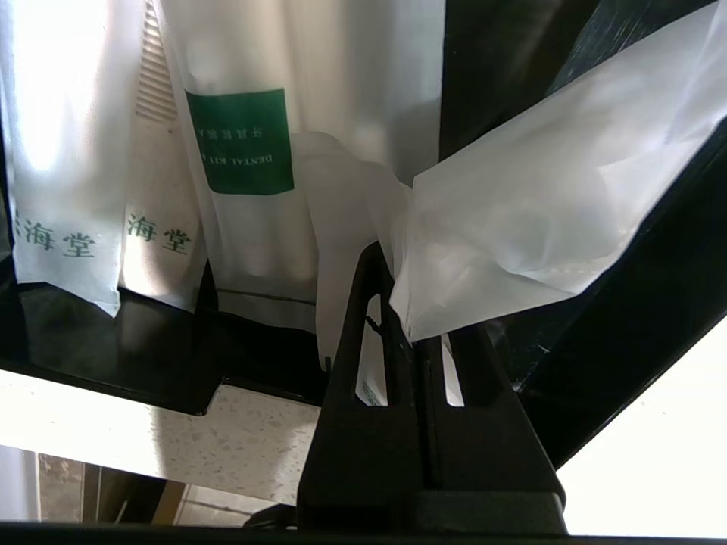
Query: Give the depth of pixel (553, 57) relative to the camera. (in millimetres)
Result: 130 mm from the camera.
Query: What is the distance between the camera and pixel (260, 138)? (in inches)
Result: Estimated at 5.4 in.
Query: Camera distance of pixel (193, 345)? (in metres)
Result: The camera is 0.168 m from pixel (193, 345).
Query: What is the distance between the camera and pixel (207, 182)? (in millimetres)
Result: It's roughly 146 mm from the lens.
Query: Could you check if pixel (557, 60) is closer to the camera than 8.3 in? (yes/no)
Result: yes
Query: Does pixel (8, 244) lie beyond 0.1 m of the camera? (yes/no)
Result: yes
